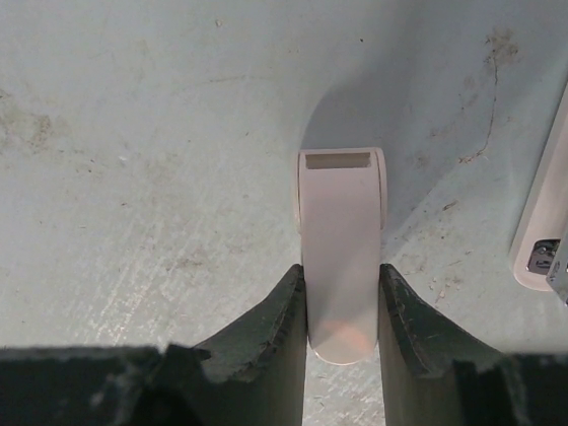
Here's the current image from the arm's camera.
Please give distance of the spot at column 327, row 40 from the spot at column 11, row 212. Give it in cm. Round it.
12cm
the depth at the spot at column 372, row 369 (cm)? Round it.
18cm
The spot at column 118, row 361 — depth (cm)? Round it.
4cm
